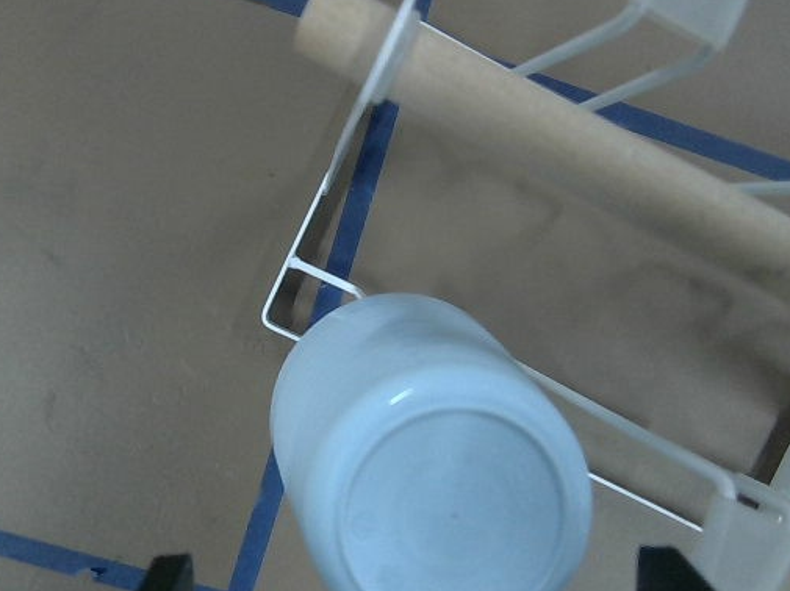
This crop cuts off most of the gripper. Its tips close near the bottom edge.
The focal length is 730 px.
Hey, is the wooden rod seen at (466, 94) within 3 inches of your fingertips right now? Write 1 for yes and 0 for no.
0
